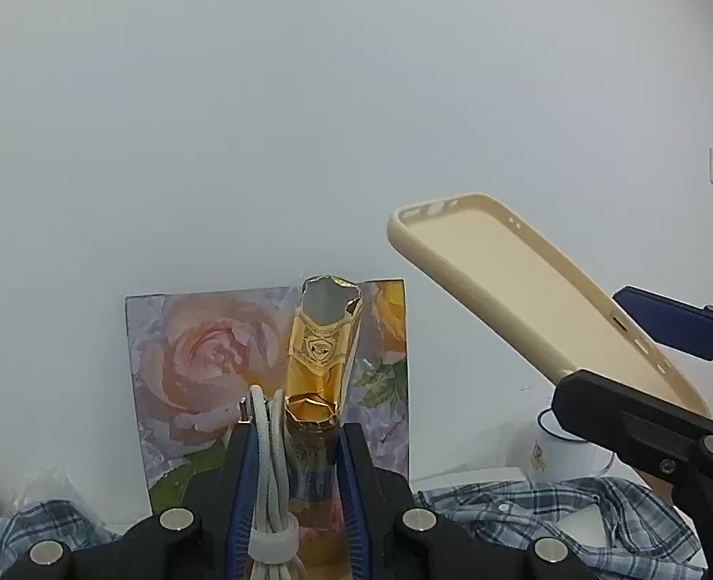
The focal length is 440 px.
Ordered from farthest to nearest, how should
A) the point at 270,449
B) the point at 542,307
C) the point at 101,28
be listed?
the point at 101,28, the point at 542,307, the point at 270,449

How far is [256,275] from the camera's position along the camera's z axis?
1.476 feet

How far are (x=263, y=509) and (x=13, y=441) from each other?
46.9 centimetres

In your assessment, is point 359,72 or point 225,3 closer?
point 225,3

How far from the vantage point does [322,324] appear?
122 mm

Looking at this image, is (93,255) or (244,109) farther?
(244,109)

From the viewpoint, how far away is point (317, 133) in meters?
0.45

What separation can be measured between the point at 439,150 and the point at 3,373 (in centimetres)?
57.1

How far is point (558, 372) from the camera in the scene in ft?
0.38

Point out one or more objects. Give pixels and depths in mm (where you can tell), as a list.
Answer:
- bundled white cable [273,483]
- floral bag [219,384]: 419 mm
- white mug [557,448]: 517 mm

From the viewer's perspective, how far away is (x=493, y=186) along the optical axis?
0.54 meters

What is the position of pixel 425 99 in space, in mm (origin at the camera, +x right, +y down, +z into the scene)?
(88, -229, 488)

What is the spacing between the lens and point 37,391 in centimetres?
37.7

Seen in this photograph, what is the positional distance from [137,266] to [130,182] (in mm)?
88

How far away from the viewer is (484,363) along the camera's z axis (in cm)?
58.3

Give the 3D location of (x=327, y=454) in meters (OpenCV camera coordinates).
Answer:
(-0.007, 0.043, 0.109)

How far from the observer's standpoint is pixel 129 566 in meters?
0.06
